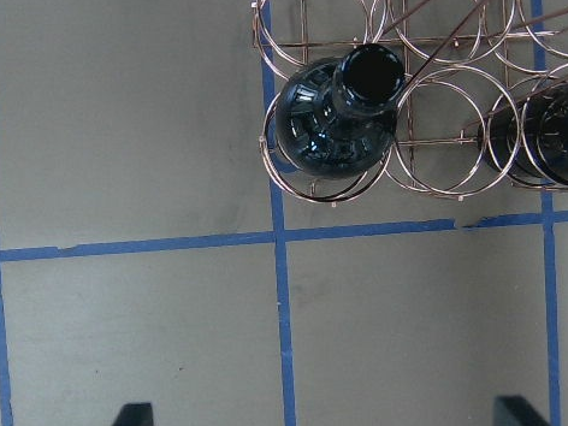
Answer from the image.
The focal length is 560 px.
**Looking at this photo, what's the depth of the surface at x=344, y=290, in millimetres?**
485

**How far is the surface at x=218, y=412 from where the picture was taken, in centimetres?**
48.8

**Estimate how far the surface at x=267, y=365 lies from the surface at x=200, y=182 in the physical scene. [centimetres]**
16.9

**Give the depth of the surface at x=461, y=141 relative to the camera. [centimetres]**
47.6

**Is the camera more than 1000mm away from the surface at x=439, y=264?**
No.

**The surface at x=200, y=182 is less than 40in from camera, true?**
Yes.

